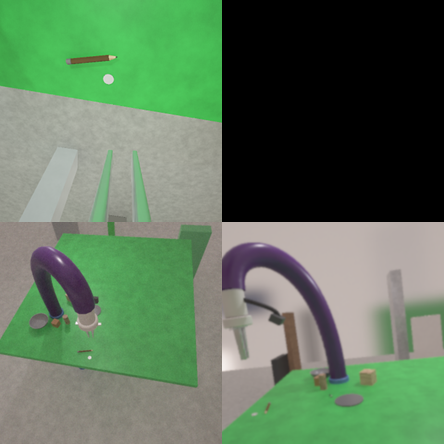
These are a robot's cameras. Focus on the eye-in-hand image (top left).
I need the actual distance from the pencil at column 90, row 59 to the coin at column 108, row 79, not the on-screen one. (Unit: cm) approximately 4.7 centimetres
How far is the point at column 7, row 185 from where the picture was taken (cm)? approximately 212.1 centimetres
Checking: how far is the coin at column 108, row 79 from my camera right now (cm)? approximately 31.1 centimetres
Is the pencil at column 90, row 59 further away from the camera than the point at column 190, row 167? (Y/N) N
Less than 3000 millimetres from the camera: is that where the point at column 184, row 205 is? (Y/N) Y
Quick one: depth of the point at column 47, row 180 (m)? approximately 1.360 metres
